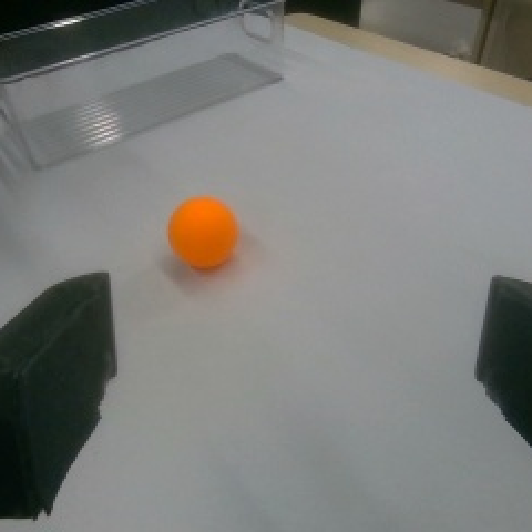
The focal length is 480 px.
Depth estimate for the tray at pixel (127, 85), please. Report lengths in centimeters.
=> I'd say 38.6 cm.
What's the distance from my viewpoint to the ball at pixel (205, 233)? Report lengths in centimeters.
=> It's roughly 26.3 cm from the lens.
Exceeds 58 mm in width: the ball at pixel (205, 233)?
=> no
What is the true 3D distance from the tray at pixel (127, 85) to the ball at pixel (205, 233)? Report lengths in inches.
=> It comes to 7.6 in.
